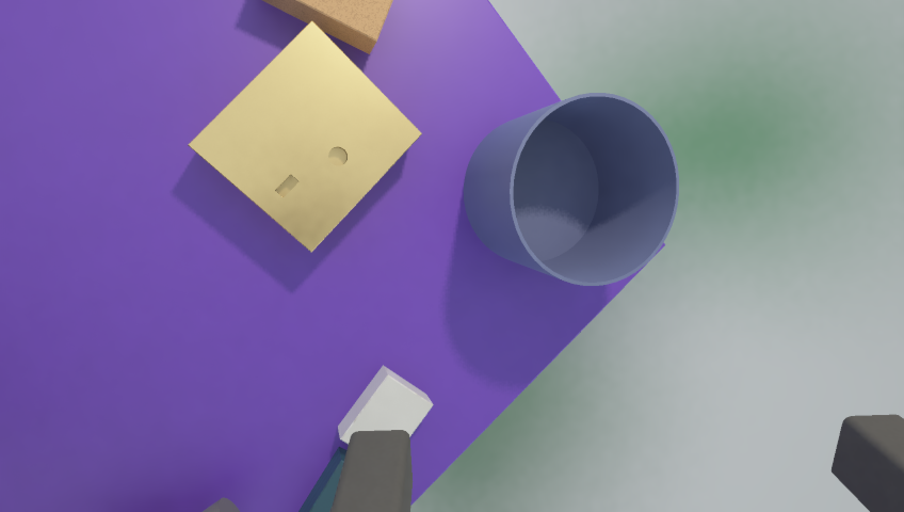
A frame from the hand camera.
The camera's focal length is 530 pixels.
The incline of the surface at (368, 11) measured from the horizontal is 0 degrees.
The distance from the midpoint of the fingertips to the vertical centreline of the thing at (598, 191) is 12.7 cm.
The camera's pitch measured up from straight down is 18 degrees.
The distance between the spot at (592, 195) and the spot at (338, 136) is 19.7 cm.
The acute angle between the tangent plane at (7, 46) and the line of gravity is 90 degrees.
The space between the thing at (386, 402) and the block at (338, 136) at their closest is 9.9 cm.
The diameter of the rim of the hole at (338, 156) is 1.1 cm.
